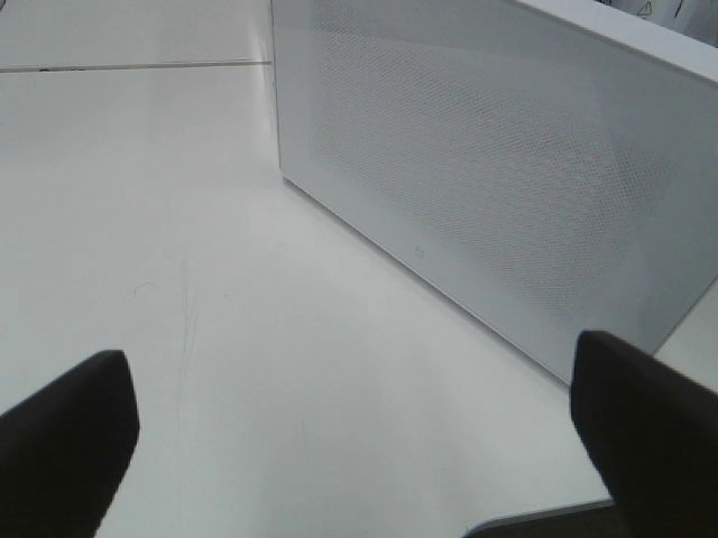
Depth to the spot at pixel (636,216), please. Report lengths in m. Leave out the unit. 0.293
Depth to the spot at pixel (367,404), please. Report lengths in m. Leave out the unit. 0.401
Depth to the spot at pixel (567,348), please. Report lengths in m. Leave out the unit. 0.388
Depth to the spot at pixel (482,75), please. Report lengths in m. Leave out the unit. 0.317
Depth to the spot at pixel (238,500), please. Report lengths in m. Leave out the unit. 0.352
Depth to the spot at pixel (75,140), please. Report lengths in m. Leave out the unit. 0.590
